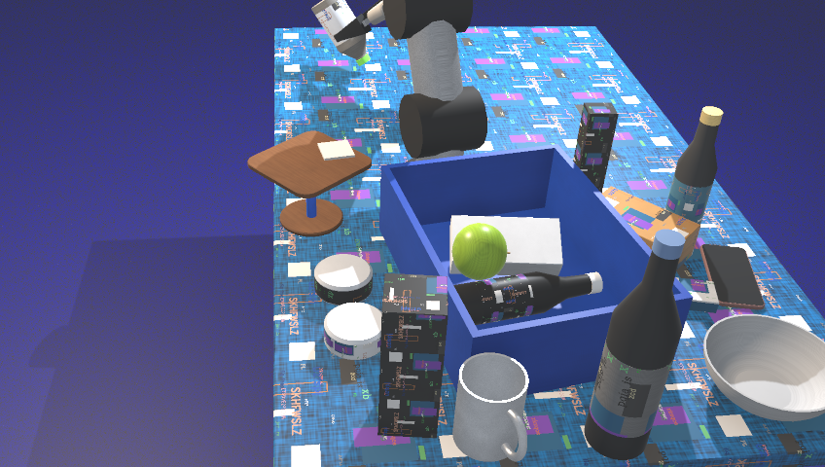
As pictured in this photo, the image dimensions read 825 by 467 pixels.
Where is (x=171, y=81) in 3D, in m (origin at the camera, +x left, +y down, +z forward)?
(0.909, -0.575, 3.191)

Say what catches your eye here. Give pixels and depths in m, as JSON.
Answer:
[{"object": "tile", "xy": [336, 150], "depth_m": 1.340}, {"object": "mug", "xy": [489, 419], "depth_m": 0.955}]

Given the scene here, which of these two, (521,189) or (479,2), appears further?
(479,2)

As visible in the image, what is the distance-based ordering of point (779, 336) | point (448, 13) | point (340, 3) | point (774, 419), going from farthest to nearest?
point (340, 3) → point (448, 13) → point (779, 336) → point (774, 419)

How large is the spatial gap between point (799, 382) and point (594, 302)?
0.950 feet

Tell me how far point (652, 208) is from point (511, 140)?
36.8 centimetres

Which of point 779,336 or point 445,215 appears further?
point 445,215

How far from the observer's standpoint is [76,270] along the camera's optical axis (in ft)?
7.39

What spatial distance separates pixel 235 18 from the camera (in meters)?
3.71

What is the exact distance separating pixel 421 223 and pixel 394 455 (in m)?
0.47

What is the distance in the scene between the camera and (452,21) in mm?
1344

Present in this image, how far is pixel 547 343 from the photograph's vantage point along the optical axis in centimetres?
104.1

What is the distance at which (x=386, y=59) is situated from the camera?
1.90 m

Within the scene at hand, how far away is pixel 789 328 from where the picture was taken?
1.14m

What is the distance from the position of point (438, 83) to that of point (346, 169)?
0.20 metres

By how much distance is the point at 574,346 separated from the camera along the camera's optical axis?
1060mm

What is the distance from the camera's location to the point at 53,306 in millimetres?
2134

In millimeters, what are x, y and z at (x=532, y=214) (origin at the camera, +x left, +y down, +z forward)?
(-202, -32, 1419)
